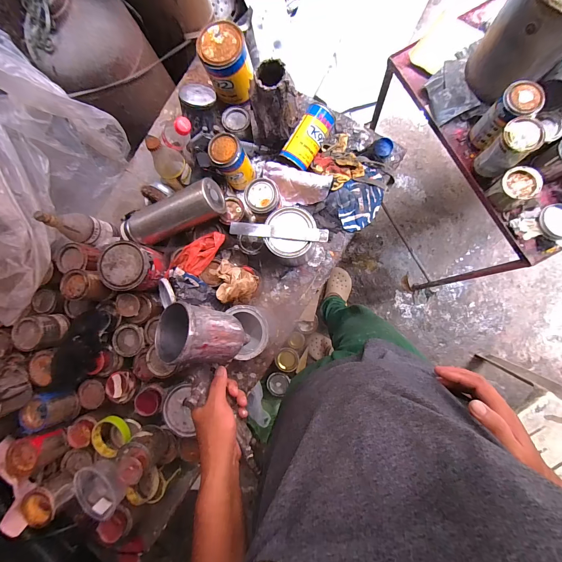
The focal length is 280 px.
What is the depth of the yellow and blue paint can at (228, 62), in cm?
64.5
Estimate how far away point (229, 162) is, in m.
0.605
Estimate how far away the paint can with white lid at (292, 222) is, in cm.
61.9
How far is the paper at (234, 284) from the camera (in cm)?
58.7
